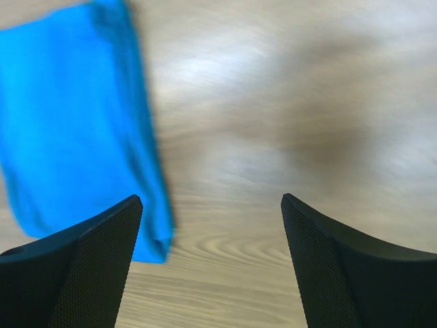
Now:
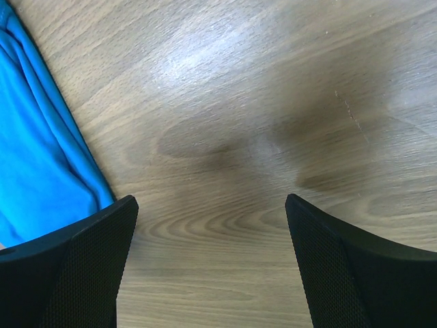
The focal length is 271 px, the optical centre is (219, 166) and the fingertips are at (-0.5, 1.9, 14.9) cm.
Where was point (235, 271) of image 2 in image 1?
[271, 293]
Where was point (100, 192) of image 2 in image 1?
[158, 198]
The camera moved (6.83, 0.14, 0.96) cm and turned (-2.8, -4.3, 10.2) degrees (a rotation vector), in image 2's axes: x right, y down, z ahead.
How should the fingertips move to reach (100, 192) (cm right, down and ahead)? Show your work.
In image 1: (158, 198)
Lens distortion: small
Without the rotation = (158, 198) rotated by (2.8, 4.3, -10.2) degrees = (185, 193)
Shift in x = 185 - 100 = 85 px
Pixels from centre = 185 - 219 = -34 px
Depth = (focal length * move right - pixels from centre * move ahead) / shift = (271 * 6.83 - (-34) * 0.96) / 85 = (1850.93 - (-32.64)) / 85 = 1883.57 / 85 = 22.2 cm
Right of the camera ≈ -9.9 cm
Down from the camera ≈ 2.2 cm
Offset = (right, down, depth) - fingertips = (-9.9, 2.2, 22.2) - (-0.5, 1.9, 14.9) = (-9.4, 0.3, 7.3) cm
Would closing now pinch that exact spot? no
